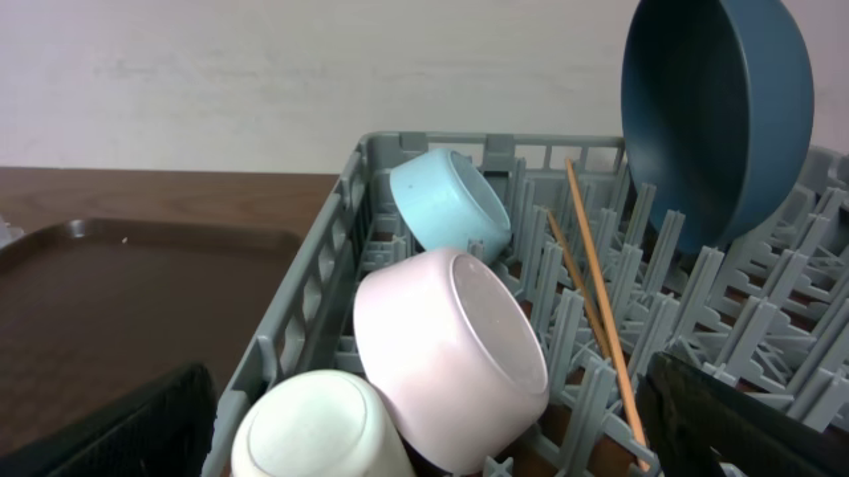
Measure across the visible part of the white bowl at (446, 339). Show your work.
Real span ≈ 10.0 cm
Edge pixels: (398, 264), (504, 447)
Apparent span = sqrt((504 - 398)^2 + (447 - 264)^2) = 211 px
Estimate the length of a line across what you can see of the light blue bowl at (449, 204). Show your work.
Real span ≈ 10.2 cm
Edge pixels: (417, 158), (487, 262)
Apparent span = sqrt((487 - 417)^2 + (262 - 158)^2) = 125 px
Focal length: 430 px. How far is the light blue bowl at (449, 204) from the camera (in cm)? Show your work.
Depth = focal length * real span / apparent span = 430 * 10.2 / 125 = 35.1 cm
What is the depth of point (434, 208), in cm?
32.2
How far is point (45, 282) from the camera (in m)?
0.391
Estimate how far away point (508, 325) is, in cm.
22.7
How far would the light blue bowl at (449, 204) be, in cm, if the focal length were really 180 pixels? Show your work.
Depth = focal length * real span / apparent span = 180 * 10.2 / 125 = 14.7 cm
